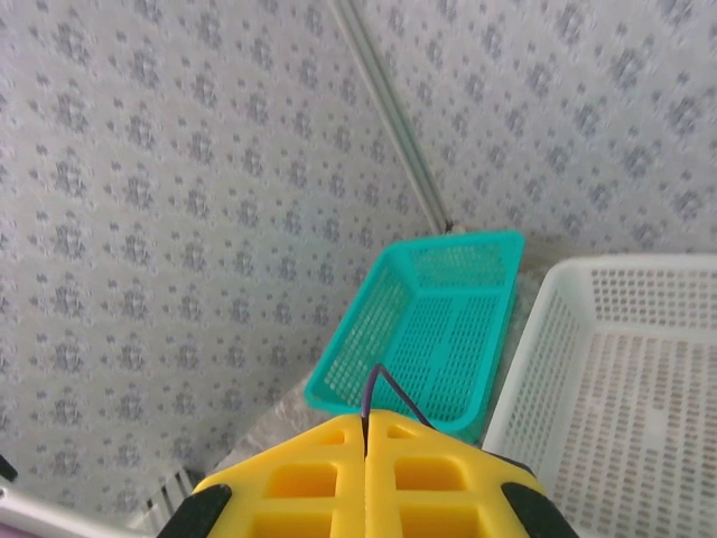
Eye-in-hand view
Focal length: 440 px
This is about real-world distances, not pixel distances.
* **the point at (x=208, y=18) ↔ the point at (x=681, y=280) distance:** 0.74m
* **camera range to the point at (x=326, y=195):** 0.83m
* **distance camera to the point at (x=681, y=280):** 0.52m
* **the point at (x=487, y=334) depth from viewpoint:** 0.69m
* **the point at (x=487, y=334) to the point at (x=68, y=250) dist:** 0.63m
